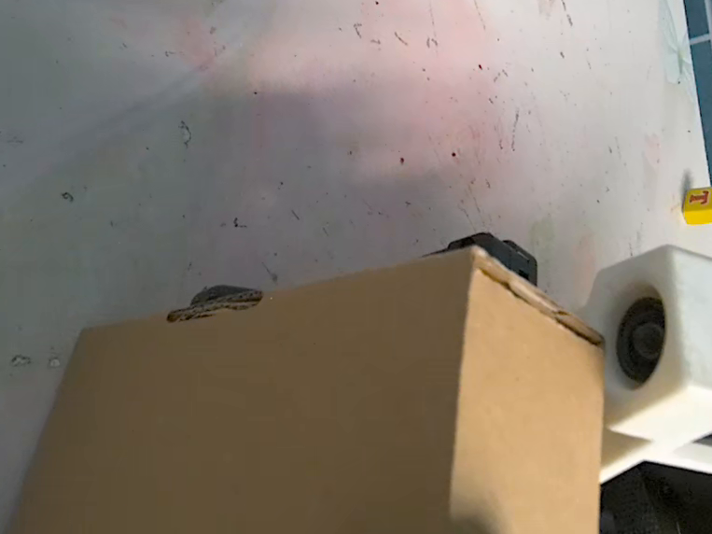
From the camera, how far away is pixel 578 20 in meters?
0.46

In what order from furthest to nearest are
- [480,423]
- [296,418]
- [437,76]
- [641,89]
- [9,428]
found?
[641,89]
[437,76]
[9,428]
[296,418]
[480,423]

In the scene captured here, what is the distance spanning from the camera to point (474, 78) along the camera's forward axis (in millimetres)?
364

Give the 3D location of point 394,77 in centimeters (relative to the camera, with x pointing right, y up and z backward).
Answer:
(2.1, 9.0, -31.6)

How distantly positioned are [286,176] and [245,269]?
0.04 meters

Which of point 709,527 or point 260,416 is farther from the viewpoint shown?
point 709,527

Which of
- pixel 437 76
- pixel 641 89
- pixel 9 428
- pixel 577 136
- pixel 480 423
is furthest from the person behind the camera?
pixel 641 89

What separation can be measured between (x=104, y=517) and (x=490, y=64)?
12.27 inches

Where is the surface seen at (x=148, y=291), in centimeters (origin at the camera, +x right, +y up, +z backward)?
(-7.0, -0.7, -22.4)

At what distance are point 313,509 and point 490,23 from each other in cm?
33.7

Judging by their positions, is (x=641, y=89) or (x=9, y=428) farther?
(x=641, y=89)

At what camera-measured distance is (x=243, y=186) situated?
0.25 meters

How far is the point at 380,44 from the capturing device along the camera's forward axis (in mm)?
309

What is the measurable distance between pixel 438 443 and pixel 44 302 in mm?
152

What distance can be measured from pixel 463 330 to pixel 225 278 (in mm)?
161

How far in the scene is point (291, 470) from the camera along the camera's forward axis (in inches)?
4.57

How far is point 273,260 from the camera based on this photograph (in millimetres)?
260

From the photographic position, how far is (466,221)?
1.151ft

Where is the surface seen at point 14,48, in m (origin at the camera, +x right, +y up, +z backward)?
(-0.104, 0.064, -0.199)

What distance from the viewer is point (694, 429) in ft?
0.43

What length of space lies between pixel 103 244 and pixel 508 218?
242 mm

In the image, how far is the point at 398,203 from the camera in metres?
0.31

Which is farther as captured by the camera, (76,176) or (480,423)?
(76,176)
